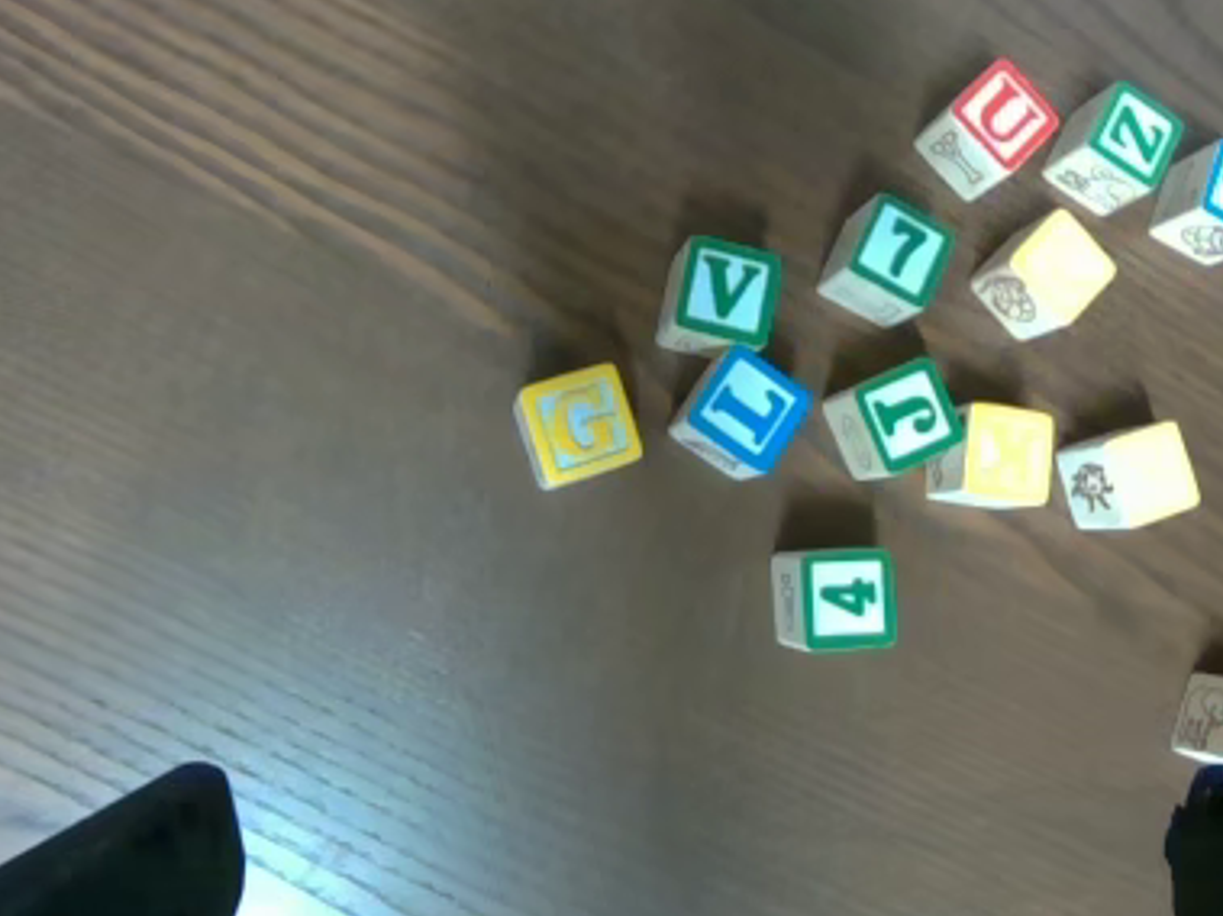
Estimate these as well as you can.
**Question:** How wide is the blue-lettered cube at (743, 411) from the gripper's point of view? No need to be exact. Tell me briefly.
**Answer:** It's about 0.03 m across.

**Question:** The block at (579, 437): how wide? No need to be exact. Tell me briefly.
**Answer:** That'd be about 0.03 m.

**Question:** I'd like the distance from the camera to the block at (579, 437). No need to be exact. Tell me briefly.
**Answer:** It's about 0.31 m away.

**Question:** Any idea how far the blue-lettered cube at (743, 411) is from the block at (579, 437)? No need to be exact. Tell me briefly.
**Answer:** They're about 0.05 m apart.

